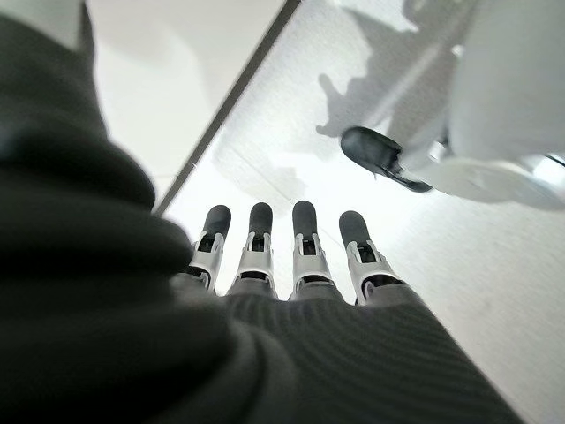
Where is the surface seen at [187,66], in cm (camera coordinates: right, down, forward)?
(-10.9, -22.3, 39.5)

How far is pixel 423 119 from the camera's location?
1.575 feet

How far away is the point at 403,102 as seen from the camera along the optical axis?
0.484 m

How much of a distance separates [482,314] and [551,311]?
0.364 feet

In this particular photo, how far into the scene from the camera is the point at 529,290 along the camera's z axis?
467 millimetres

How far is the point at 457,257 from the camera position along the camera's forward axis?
49.9 cm

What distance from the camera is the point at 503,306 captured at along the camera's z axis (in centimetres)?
48.4

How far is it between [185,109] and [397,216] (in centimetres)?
45.2

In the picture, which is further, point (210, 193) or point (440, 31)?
point (210, 193)

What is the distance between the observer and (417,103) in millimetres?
478

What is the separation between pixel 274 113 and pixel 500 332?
0.619m

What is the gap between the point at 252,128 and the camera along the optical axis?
574 millimetres

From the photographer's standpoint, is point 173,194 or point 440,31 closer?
point 440,31

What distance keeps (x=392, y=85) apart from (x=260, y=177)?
30.8 centimetres

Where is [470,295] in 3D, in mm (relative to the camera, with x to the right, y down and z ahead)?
(406, 157, 501)

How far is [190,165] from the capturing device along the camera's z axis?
0.614m

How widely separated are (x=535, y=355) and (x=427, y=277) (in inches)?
9.39

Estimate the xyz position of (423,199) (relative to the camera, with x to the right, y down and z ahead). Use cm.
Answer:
(31.3, -2.8, 50.1)

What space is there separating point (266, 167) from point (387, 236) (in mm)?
291

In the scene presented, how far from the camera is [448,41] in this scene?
0.448m
